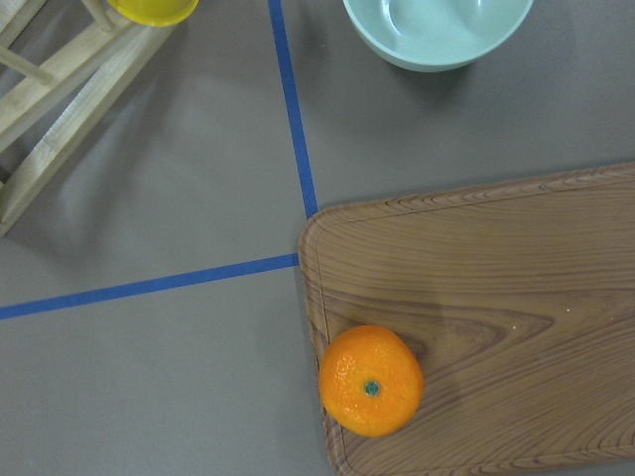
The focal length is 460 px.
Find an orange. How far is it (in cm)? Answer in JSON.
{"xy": [371, 384], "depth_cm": 29.2}
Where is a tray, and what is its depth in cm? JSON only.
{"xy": [503, 282], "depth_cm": 34.2}
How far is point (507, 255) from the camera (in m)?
0.34
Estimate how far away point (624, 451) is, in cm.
33.2
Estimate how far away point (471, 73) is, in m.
0.36
